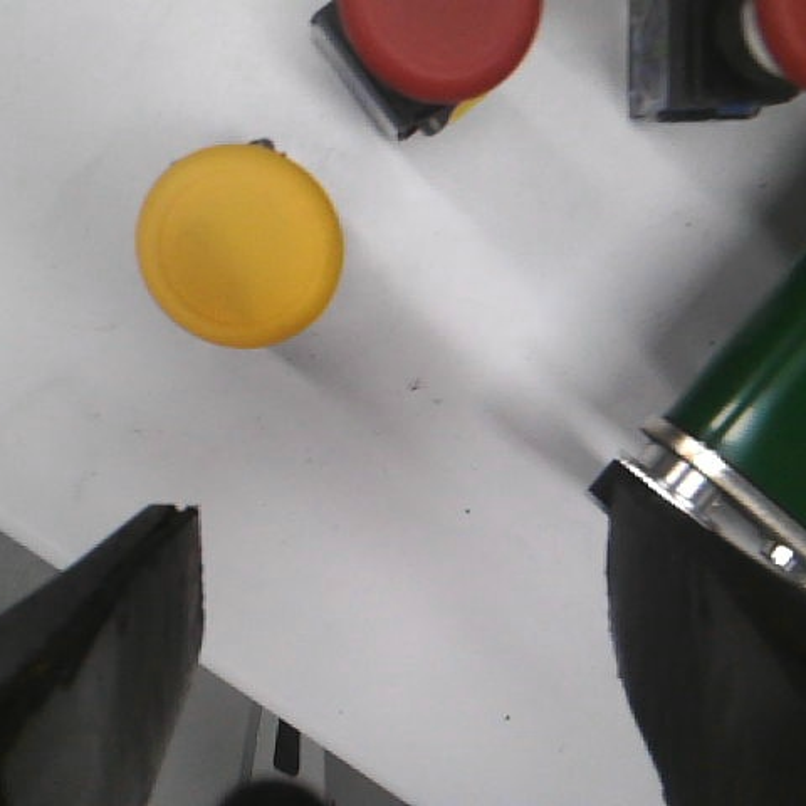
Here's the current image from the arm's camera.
Taking x as the pixel column, increasing rightward, which object would argmin over x return: the yellow button near (240, 235) or the red button near (442, 51)? Answer in JSON.
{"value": "the yellow button"}
If you subtract the horizontal image position of the red button near (442, 51) from that of the yellow button near (240, 235), measured from the left edge, is the result positive? Answer in JSON.
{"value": "no"}
